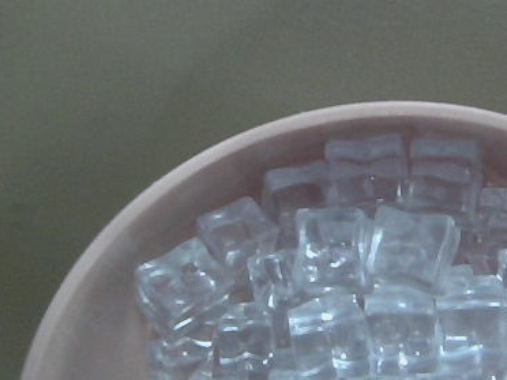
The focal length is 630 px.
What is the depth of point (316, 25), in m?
0.25
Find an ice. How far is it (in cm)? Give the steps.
Position in the image: (412, 248)
Edges: (370, 243), (451, 255)
Apparent size = sqrt((451 - 370)^2 + (255 - 243)^2) = 82 px
True size: about 2.6 cm
Depth = focal length * true size / apparent size = 630 * 2.6 / 82 = 20.0 cm
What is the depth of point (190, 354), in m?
0.22
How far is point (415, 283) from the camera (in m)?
0.20
